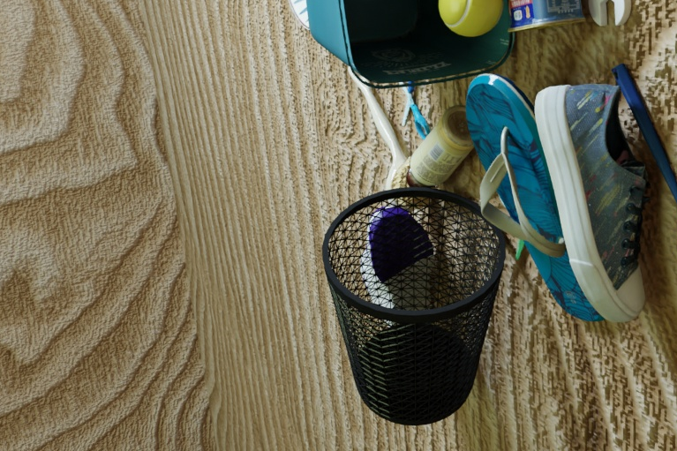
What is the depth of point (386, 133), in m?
1.14
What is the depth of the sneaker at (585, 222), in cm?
74.2
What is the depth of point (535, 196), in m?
0.79
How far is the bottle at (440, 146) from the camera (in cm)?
102.7
